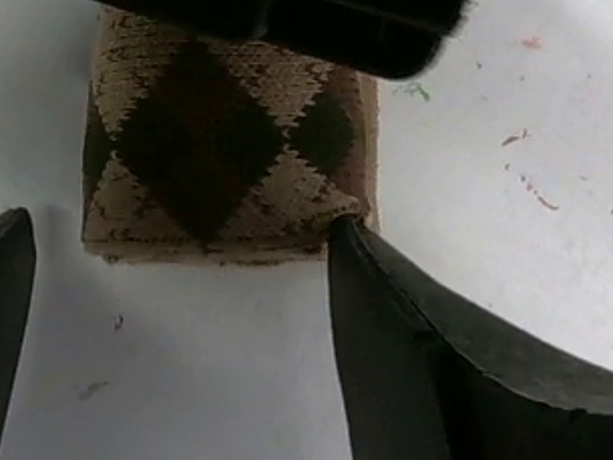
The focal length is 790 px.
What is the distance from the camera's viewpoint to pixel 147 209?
13.4cm

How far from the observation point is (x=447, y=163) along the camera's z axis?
20.8cm

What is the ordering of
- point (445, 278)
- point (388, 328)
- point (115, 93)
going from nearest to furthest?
point (388, 328), point (115, 93), point (445, 278)

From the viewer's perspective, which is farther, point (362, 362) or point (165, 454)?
point (165, 454)

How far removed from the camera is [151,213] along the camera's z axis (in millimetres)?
134

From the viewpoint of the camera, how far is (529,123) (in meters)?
0.218

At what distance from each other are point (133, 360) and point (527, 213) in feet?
0.359

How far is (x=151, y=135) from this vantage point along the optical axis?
13.4 centimetres

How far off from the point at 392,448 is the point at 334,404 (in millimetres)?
96

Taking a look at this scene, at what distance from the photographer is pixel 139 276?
175mm

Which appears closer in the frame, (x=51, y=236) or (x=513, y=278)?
(x=51, y=236)

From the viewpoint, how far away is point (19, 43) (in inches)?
6.56

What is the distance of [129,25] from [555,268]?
0.442ft

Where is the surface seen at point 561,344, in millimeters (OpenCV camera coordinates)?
(65, 29, 218)

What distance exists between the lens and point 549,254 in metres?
0.218

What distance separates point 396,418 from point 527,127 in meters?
0.141

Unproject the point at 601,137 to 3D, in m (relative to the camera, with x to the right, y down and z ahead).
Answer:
(0.081, -0.026, 0.227)

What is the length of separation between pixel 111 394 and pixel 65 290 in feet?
0.081

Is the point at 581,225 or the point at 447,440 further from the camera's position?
the point at 581,225

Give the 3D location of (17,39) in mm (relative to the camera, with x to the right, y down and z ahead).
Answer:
(-64, -42, 166)

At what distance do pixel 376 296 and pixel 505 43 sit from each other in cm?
13.4

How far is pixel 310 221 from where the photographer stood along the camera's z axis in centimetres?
13.7

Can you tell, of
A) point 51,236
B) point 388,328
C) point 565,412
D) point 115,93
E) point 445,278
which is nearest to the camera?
point 565,412
